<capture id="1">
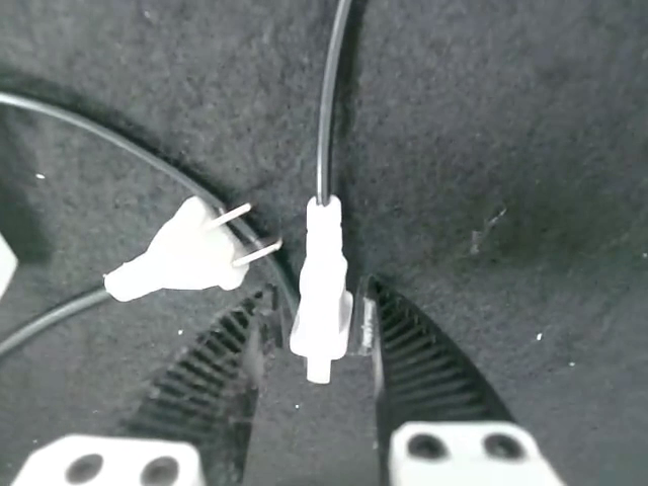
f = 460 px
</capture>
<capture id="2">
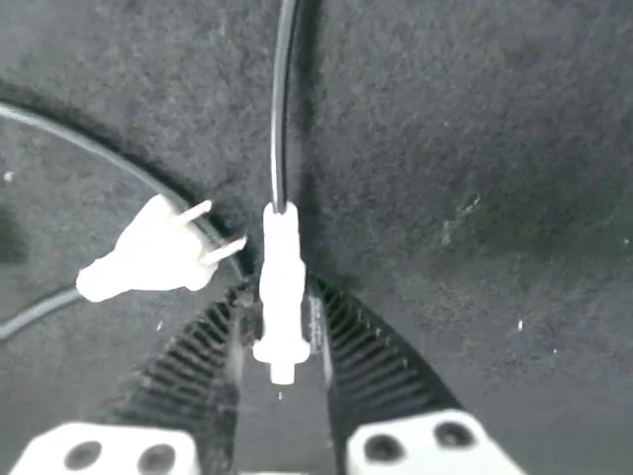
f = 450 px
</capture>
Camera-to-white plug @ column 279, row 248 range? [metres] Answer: 0.109 m
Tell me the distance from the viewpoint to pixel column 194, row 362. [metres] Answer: 0.095 m
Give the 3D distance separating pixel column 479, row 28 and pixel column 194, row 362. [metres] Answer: 0.090 m
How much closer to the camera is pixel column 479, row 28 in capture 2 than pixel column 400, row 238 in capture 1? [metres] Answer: 0.032 m
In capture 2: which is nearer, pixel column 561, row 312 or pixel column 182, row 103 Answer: Pixel column 182, row 103
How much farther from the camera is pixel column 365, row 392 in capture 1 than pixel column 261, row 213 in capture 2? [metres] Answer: 0.038 m
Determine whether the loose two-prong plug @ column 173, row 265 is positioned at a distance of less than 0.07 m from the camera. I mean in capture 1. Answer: No
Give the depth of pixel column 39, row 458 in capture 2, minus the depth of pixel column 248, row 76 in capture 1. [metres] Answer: -0.031 m
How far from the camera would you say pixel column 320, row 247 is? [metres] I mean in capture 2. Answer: 0.120 m
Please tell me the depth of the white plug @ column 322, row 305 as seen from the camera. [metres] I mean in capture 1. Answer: 0.119 m
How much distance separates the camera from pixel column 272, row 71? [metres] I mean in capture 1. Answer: 0.101 m
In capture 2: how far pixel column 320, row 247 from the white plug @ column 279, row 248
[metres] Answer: 0.016 m
